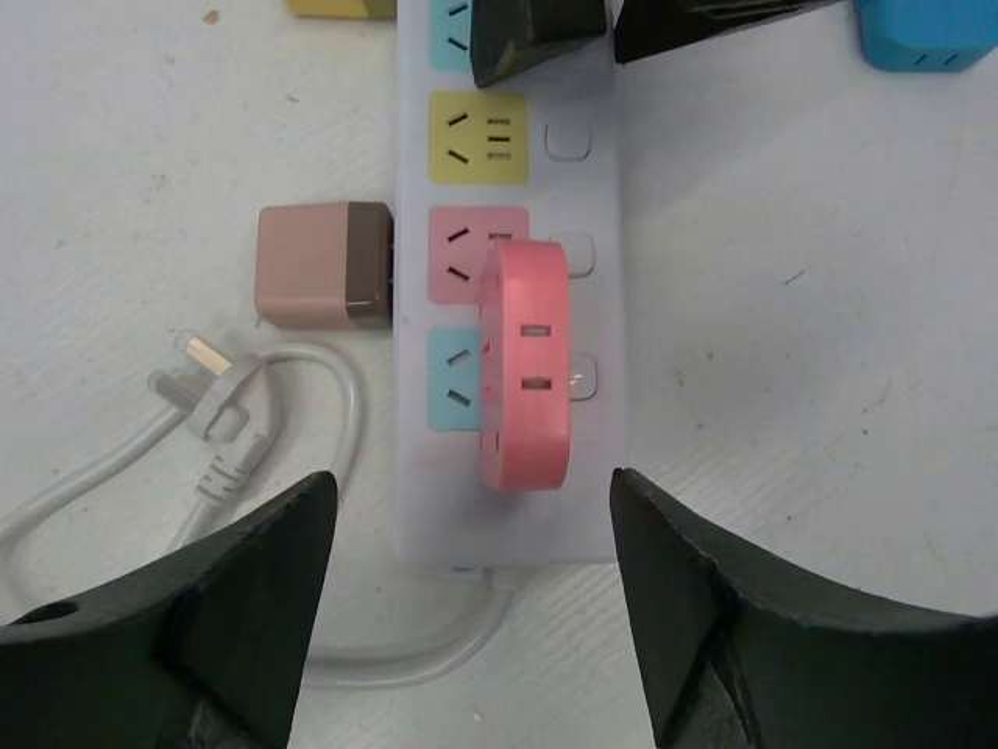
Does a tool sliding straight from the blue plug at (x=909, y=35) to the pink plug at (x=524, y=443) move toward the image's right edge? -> No
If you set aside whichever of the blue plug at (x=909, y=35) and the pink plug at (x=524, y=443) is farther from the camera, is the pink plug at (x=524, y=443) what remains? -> Yes
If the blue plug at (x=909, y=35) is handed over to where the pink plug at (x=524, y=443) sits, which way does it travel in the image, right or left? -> Left
